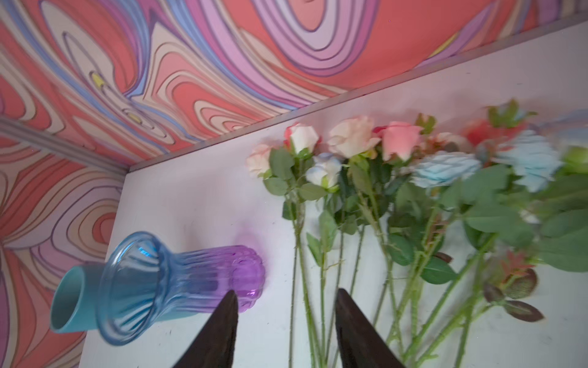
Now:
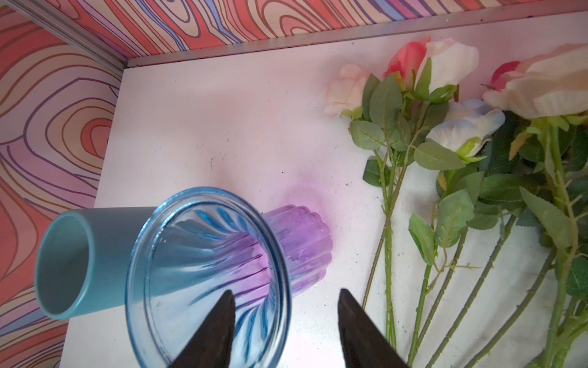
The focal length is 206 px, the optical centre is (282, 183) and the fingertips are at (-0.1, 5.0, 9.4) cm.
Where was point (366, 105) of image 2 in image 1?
[272, 167]
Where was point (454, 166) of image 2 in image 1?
[321, 195]
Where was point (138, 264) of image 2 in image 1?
[104, 282]
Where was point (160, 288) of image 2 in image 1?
[115, 296]
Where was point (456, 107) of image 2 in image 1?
[316, 159]
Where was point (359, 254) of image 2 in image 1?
[286, 274]
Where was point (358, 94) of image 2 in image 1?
[266, 162]
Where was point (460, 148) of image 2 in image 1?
[321, 183]
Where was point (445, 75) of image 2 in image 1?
[301, 143]
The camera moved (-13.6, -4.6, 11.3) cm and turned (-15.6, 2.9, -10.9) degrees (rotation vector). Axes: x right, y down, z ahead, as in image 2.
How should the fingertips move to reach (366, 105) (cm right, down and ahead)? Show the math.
Match in image 1: (272, 167)
Lens distortion: small
Without the rotation = (272, 167) rotated by (15.6, -2.9, 10.9) degrees = (270, 105)
Parallax in x = 270 − 366 = -96 px
Pixels from centre = 270 − 282 = -12 px
Depth = (focal length × move right − pixels from centre × move ahead) / parallax = (206 × (-13.6) − (-12) × 11.3) / (-96) = (-2801.6 − (-135.6)) / (-96) = -2666 / (-96) = 27.8 cm
Right of the camera ≈ 11.3 cm
Down from the camera ≈ -9.9 cm
Offset = (right, down, depth) − fingertips = (11.3, -9.9, 27.8) − (-0.1, 5.0, 9.4) = (11.4, -14.9, 18.4) cm
Would closing now pinch that exact spot? no
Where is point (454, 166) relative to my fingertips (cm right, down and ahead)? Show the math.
Match in image 1: (321, 195)
Lens distortion: small
Without the rotation = (321, 195) rotated by (15.6, -2.9, 10.9) degrees = (313, 145)
Parallax in x = 313 − 454 = -141 px
Pixels from centre = 313 − 282 = 31 px
Depth = (focal length × move right − pixels from centre × move ahead) / parallax = (206 × (-13.6) − 31 × 11.3) / (-141) = (-2801.6 − 350.3) / (-141) = -3151.9 / (-141) = 22.4 cm
Right of the camera ≈ 18.9 cm
Down from the camera ≈ -1.7 cm
Offset = (right, down, depth) − fingertips = (18.9, -1.7, 22.4) − (-0.1, 5.0, 9.4) = (19.0, -6.7, 13.0) cm
Would closing now pinch that exact spot? no
